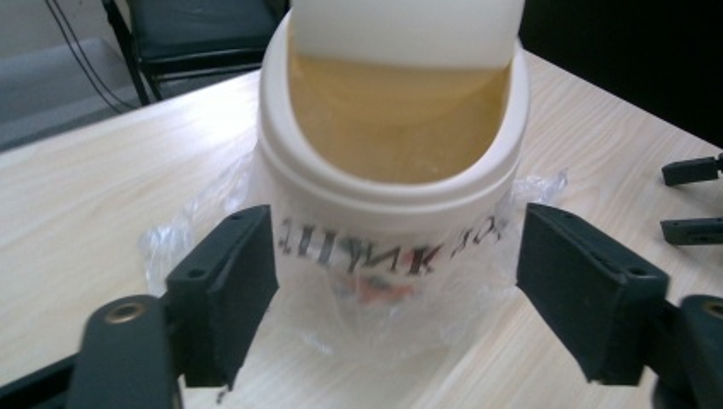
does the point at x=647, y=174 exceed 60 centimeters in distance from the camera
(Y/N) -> N
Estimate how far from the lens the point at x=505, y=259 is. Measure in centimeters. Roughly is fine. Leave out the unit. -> 23
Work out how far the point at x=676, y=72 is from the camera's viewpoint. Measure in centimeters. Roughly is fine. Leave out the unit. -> 53
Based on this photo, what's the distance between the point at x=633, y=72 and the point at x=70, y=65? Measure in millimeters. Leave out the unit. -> 1529
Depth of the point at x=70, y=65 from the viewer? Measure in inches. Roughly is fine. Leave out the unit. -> 47
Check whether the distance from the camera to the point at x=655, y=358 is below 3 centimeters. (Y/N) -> N
